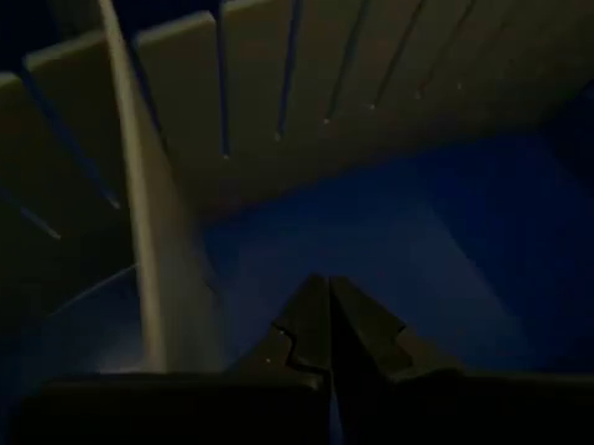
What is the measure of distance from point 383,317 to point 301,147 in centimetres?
14.4

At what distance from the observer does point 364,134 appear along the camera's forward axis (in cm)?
22.3

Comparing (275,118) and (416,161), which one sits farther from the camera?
(416,161)

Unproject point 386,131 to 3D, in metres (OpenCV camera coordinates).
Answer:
(0.051, -0.052, 0.229)

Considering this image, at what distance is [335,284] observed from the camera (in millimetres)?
95

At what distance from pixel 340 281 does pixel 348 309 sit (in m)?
0.017

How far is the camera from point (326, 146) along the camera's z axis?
0.219 metres

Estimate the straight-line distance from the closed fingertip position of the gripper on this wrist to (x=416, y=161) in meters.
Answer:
0.187

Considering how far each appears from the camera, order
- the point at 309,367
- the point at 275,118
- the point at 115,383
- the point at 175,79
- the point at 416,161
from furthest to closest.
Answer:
the point at 416,161 > the point at 275,118 > the point at 175,79 > the point at 309,367 > the point at 115,383

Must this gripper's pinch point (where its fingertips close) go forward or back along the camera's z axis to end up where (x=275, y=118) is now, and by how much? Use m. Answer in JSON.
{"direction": "forward", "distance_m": 0.070}

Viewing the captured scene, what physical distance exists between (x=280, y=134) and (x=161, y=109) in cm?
6.3

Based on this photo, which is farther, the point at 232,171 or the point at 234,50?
the point at 232,171

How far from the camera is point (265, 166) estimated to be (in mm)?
211

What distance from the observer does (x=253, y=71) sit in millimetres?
148

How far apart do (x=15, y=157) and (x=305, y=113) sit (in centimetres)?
11.5

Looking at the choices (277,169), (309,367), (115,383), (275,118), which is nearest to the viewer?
(115,383)

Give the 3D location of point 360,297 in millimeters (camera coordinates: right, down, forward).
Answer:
(14, 16, 88)

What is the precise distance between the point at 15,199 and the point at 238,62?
3.76 inches

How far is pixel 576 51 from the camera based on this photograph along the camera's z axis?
0.710ft

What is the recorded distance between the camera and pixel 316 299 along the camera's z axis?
0.086 m

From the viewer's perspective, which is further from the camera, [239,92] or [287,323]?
[239,92]

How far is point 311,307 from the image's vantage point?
0.082 metres

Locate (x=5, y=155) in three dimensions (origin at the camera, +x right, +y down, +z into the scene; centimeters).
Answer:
(-9.4, -2.2, 12.4)

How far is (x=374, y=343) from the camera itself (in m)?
0.068

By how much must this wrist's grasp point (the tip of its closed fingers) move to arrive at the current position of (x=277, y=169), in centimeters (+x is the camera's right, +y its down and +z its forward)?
(-1.7, -4.7, 10.9)

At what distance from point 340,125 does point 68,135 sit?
0.126m

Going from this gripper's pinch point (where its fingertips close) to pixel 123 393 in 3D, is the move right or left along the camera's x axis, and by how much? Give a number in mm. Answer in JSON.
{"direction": "left", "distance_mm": 22}
